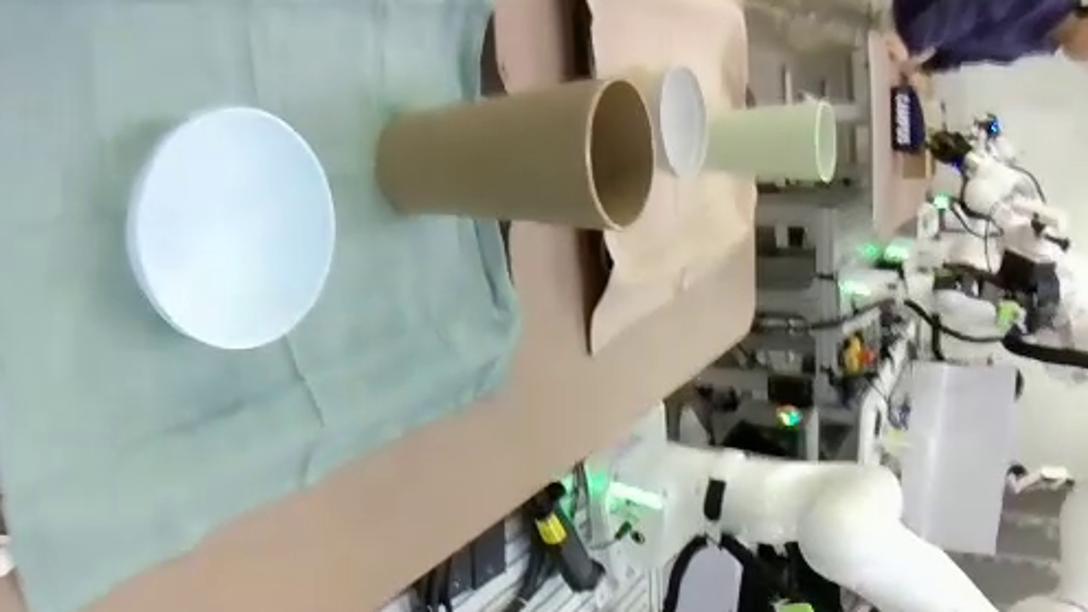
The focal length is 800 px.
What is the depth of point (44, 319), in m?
0.33
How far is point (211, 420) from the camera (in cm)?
42.3
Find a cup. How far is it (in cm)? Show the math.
Position in the image: (562, 154)
Edges: (516, 95), (516, 218)
Size in pixels = 218 - 95 = 123 px
Actual size ~ 7.3 cm
Depth = focal length * actual size / size in pixels = 800 * 7.3 / 123 = 47.5 cm
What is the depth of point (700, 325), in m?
1.09
